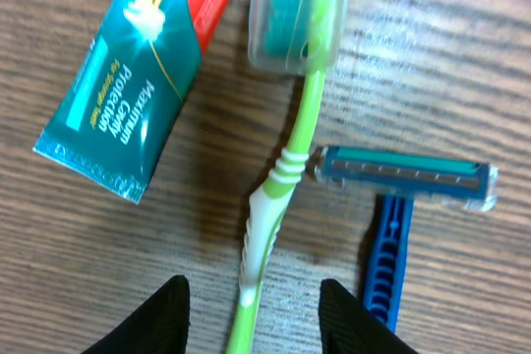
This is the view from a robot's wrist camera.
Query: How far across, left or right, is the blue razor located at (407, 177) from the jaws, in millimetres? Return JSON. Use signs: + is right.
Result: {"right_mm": 40}
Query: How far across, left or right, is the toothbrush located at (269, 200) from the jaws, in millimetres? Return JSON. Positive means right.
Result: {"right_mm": 5}
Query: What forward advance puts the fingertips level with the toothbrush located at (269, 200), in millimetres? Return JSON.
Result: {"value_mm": 10}
